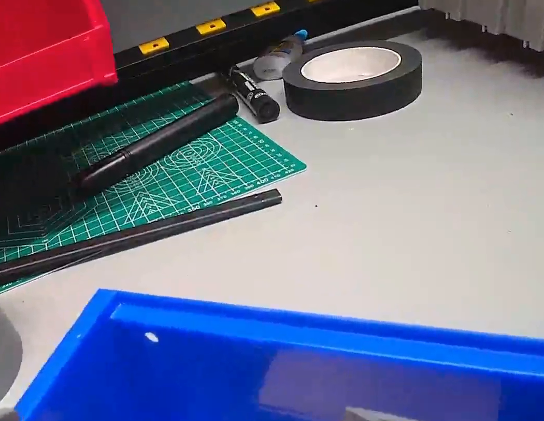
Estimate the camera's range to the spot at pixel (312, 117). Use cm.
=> 41.7 cm
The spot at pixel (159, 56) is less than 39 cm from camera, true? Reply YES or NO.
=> NO
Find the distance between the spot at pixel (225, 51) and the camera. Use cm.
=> 55.3 cm
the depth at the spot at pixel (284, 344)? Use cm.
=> 13.4 cm
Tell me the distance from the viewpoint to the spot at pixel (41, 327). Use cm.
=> 25.5 cm
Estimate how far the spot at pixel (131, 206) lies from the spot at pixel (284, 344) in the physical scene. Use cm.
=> 23.6 cm
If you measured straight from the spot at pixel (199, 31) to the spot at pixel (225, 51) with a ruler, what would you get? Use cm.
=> 3.5 cm
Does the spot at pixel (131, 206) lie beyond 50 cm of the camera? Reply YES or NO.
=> NO
